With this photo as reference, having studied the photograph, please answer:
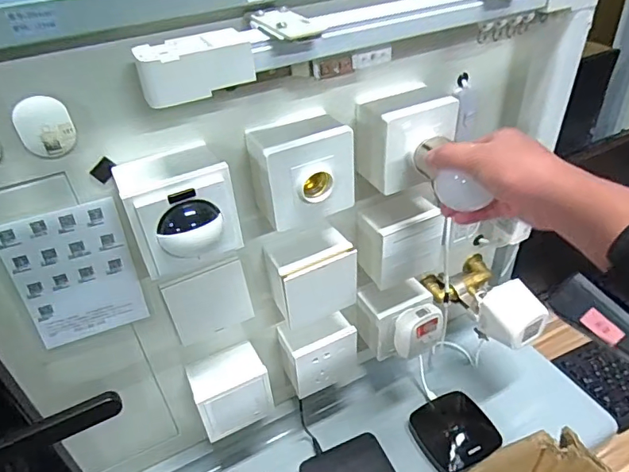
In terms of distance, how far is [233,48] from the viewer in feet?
1.112

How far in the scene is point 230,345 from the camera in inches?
23.79

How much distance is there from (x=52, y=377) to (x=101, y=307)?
3.98 inches

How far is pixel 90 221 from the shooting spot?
427mm

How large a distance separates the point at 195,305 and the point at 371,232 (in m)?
0.212

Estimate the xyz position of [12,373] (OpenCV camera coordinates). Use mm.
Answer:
(-297, 135, 470)

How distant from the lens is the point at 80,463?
23.55 inches

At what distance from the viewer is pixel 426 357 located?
0.794 meters

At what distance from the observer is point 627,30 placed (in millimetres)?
1129

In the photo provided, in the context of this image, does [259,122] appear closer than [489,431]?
Yes

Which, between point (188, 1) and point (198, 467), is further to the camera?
point (198, 467)

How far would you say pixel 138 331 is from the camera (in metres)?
0.521

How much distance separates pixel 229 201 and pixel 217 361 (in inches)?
10.04

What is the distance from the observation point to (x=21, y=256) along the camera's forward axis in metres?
0.416

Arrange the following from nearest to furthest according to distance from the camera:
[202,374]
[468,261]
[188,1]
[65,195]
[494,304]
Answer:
[188,1] < [65,195] < [202,374] < [494,304] < [468,261]

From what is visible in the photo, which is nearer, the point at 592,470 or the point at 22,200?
the point at 22,200

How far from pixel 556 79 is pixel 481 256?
1.018 ft

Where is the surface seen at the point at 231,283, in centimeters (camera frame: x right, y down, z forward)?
(-9.1, 5.2, 52.3)

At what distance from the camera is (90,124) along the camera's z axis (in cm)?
38.3

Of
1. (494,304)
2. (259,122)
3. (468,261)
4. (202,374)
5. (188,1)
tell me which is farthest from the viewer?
(468,261)

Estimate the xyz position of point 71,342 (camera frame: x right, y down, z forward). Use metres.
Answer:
(-0.249, 0.109, 0.491)

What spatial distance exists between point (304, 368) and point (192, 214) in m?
0.280

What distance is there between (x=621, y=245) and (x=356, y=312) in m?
0.415
